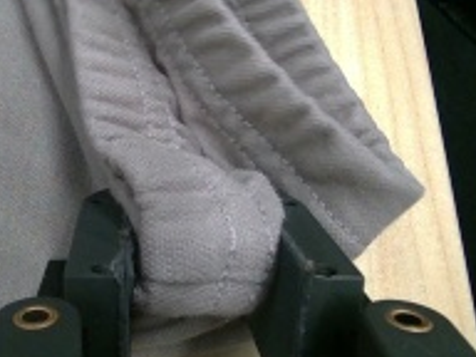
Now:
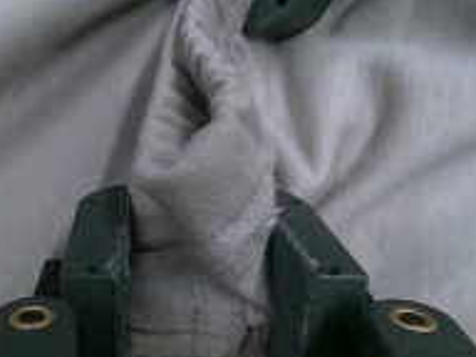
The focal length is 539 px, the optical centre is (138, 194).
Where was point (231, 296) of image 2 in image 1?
moved
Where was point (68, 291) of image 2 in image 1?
on the gripper
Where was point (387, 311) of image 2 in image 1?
on the gripper
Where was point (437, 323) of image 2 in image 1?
on the gripper
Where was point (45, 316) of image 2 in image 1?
on the gripper
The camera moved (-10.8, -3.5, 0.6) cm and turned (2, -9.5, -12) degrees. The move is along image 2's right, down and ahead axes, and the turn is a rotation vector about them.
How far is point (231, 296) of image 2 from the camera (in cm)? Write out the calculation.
Same point in image 1: it moved, so can't triangulate
Depth ≈ 8.5 cm
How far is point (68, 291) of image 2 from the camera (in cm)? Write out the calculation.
Same point in image 1: it moves with the camera, so can't triangulate
Depth ≈ 7.2 cm
